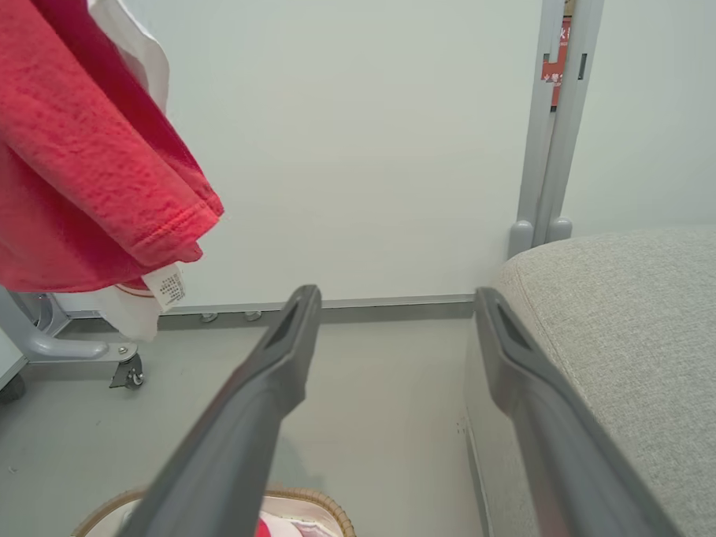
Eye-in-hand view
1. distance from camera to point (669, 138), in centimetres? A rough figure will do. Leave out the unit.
60
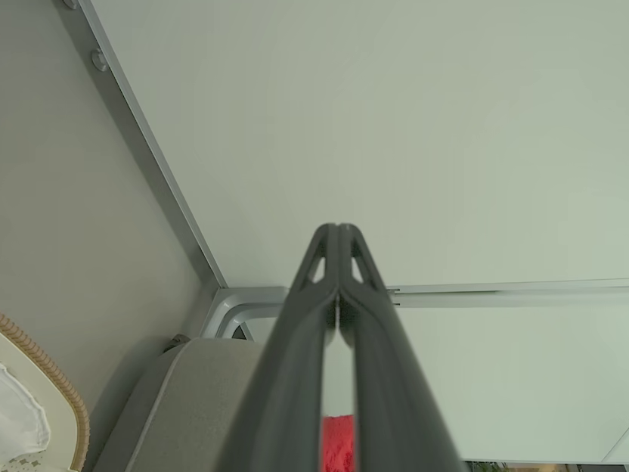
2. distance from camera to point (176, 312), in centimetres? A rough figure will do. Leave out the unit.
87
